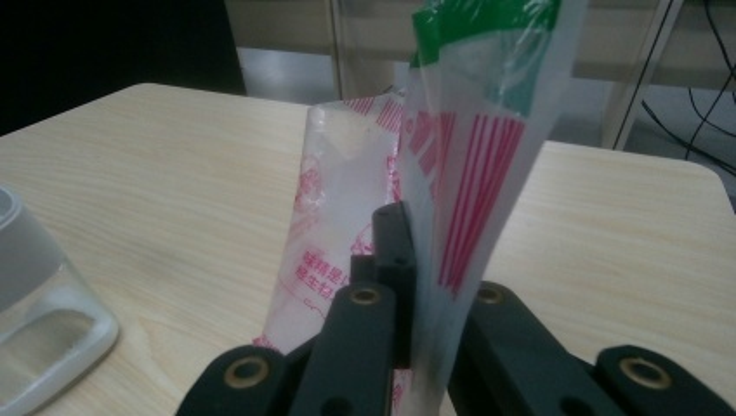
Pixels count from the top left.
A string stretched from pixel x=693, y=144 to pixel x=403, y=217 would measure 1.84 meters.
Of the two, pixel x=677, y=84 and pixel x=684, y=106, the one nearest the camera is pixel x=677, y=84.
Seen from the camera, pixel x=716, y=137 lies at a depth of 1.38 meters.
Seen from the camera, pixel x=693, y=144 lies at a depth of 1.43 meters.
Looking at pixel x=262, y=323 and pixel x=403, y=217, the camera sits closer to pixel x=403, y=217.
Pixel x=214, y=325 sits 0.24 meters from the camera.
